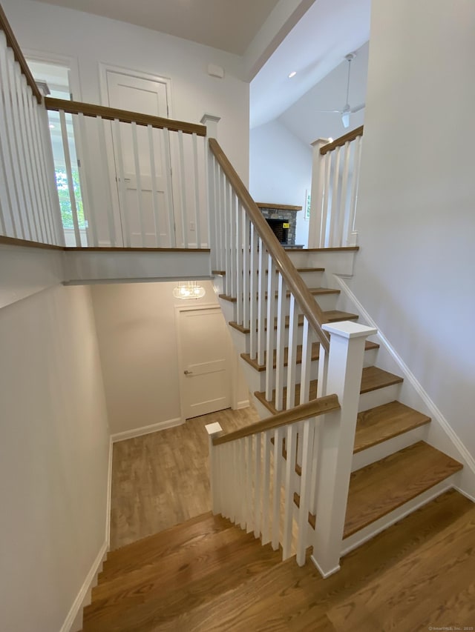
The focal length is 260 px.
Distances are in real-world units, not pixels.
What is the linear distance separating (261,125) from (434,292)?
18.7ft

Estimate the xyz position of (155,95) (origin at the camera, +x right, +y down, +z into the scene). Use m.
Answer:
(-0.87, -2.34, 2.77)

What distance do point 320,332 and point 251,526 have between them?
63.9 inches

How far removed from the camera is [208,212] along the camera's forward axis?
2072 mm

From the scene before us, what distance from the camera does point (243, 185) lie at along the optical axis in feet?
5.33

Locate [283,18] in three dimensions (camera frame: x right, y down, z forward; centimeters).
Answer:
(41, -270, 236)

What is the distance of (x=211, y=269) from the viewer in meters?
2.15

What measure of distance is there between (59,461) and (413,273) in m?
2.38

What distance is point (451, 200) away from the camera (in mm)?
1508

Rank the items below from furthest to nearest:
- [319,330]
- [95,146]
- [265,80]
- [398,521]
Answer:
[265,80], [95,146], [398,521], [319,330]

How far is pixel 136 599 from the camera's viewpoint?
133cm

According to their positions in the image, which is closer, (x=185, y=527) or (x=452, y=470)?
(x=452, y=470)

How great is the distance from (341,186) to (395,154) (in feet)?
2.11

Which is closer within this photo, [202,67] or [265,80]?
[202,67]

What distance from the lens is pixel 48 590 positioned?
108 centimetres

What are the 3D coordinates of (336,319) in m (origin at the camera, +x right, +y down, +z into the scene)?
(0.74, 0.03, 1.96)

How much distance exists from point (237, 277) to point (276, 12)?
2694 millimetres

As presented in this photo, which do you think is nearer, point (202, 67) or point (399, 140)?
point (399, 140)

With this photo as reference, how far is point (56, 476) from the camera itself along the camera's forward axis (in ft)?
4.26

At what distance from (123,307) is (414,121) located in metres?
3.37

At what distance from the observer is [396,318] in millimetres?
1852

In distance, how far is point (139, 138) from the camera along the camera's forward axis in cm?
268

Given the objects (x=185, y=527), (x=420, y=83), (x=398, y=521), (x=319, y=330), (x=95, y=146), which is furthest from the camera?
(x=95, y=146)
